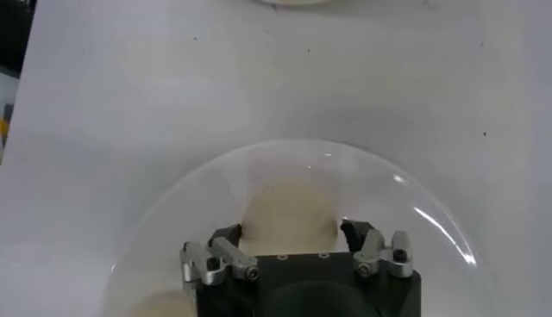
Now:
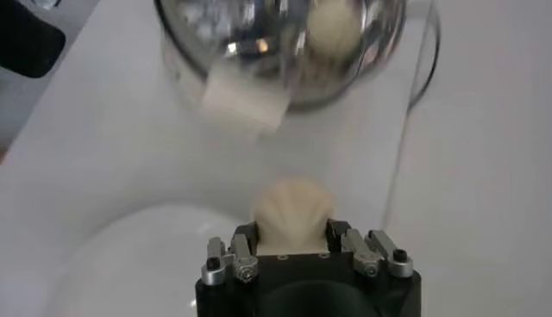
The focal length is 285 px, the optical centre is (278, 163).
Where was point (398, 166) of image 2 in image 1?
out of view
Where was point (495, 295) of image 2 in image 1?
out of view
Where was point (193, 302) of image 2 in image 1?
hidden
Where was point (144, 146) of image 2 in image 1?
[185, 75]
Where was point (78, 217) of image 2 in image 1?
[123, 204]
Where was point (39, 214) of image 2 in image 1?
[72, 212]
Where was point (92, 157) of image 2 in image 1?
[118, 112]
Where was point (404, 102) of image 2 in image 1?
out of view
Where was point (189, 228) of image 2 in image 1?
[290, 182]
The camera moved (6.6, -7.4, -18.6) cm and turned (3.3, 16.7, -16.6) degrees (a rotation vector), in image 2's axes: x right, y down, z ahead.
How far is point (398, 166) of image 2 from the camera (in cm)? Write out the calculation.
In image 1: out of view, so can't triangulate
Depth by eye ≈ 58.3 cm
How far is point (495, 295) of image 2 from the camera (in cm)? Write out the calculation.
In image 1: out of view, so can't triangulate
Depth by eye ≈ 62.6 cm
